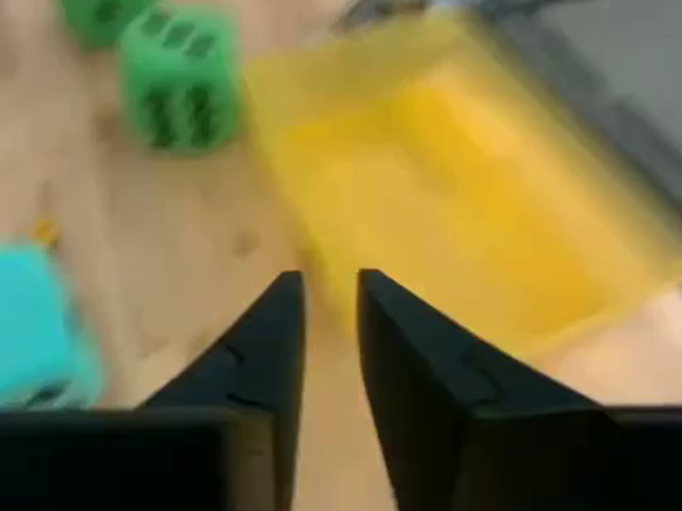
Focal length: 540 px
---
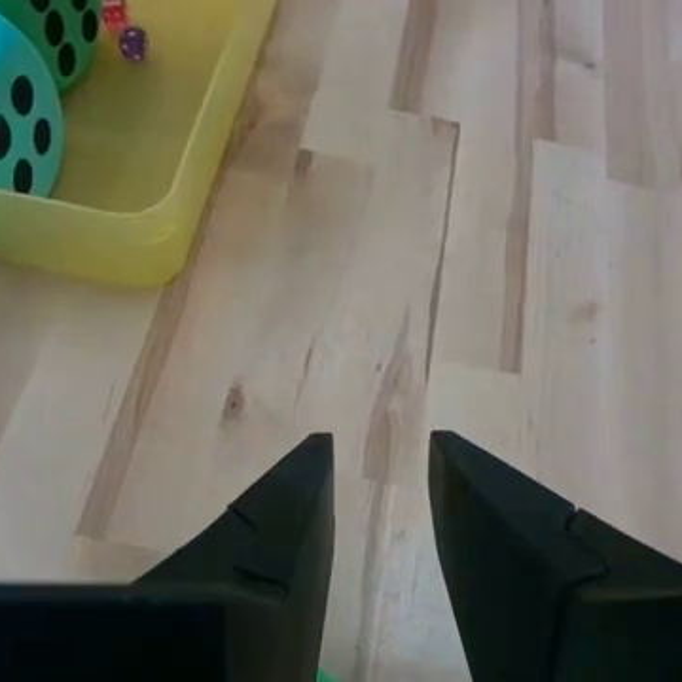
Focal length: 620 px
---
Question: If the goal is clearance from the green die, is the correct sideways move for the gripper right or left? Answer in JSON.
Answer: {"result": "right"}

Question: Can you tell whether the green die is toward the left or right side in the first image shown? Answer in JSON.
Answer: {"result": "left"}

